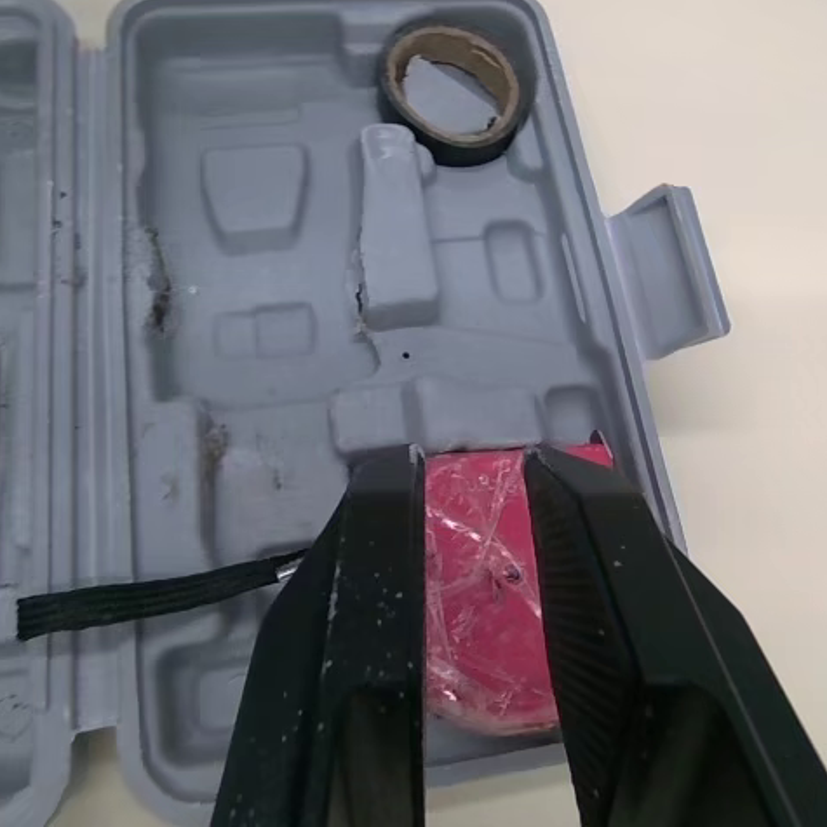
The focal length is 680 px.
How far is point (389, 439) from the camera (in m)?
0.157
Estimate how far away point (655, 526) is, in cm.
7.0
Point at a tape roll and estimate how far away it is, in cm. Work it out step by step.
Location: (460, 47)
Opposite edges: (391, 42), (510, 138)
Size in pixels = sqrt((510 - 391)^2 + (138 - 42)^2) = 153 px
Real size ≈ 4.3 cm
Depth = focal length * real size / size in pixels = 680 * 4.3 / 153 = 19.1 cm
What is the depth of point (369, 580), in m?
0.066
